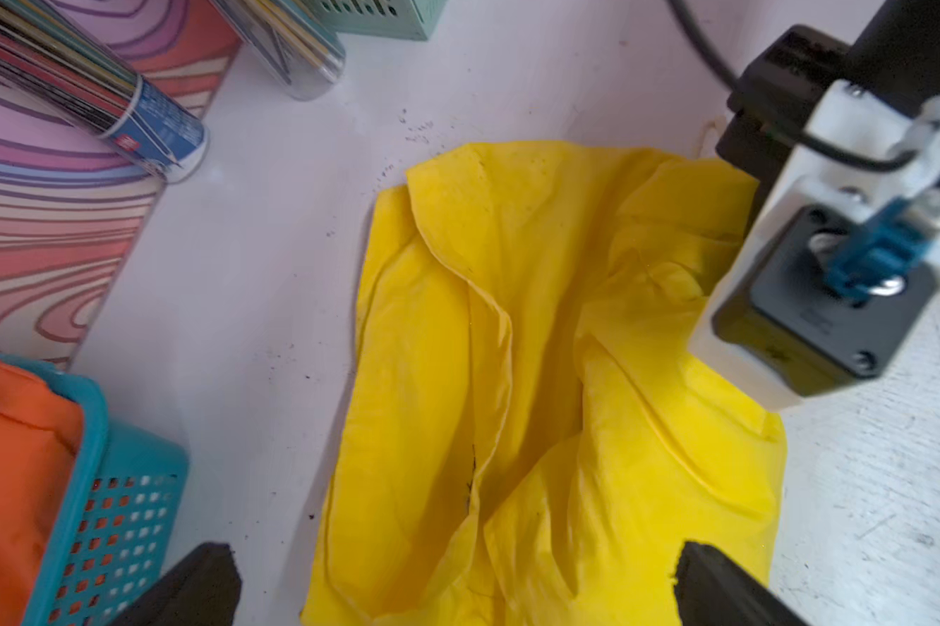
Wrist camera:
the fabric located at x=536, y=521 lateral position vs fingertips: right: 40 mm
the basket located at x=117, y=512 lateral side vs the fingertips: left
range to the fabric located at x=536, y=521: 222 mm
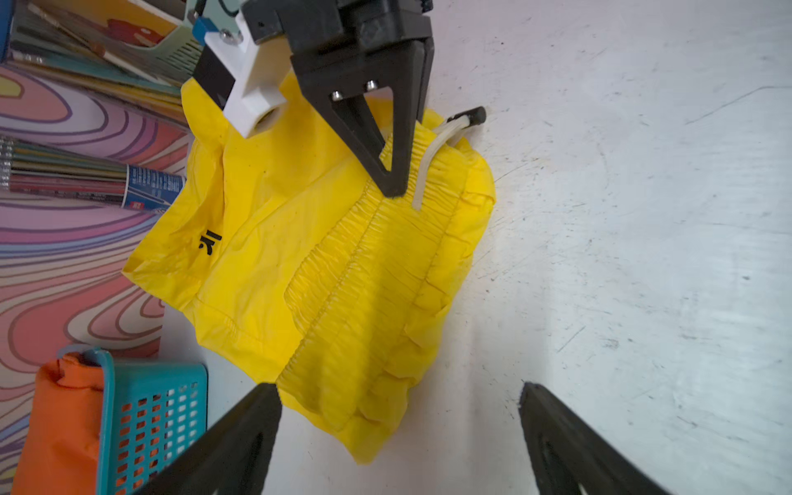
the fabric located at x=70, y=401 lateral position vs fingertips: left: 314 mm
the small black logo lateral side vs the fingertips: left
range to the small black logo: 351 mm
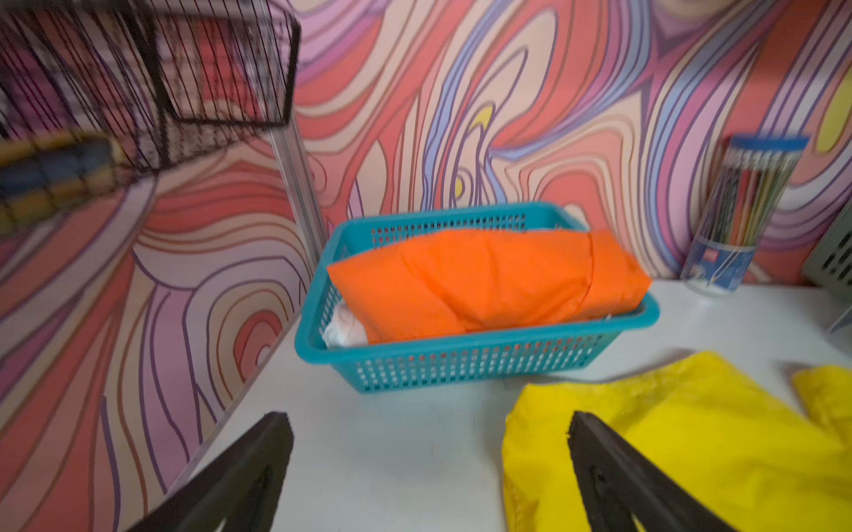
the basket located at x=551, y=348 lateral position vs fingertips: right: 130 mm
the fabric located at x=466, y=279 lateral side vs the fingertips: right
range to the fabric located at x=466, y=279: 312 mm
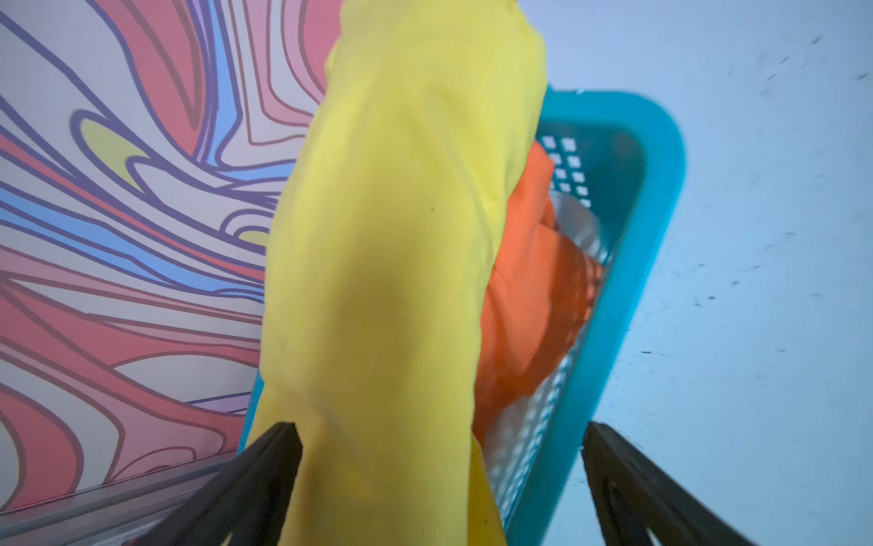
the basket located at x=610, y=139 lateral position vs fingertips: right: 76 mm
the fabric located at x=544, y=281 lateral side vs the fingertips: right
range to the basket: 133 mm
